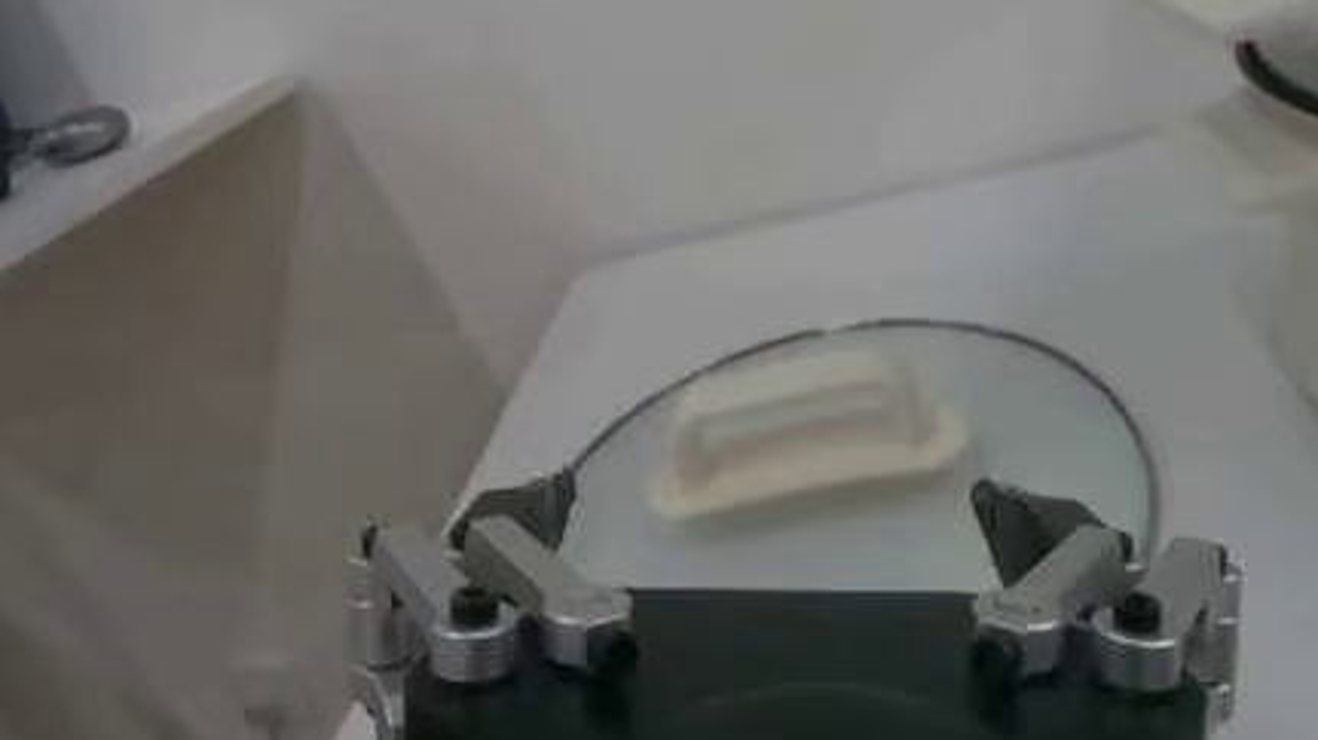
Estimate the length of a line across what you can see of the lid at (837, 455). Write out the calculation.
Physical size ≈ 27.7 cm
Endpoints: (589, 452), (1149, 459)
Size in the image = sqrt((1149 - 589)^2 + (459 - 452)^2) = 560 px
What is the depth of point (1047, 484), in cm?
41.4
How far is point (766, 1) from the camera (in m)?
0.678
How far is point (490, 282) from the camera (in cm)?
80.0
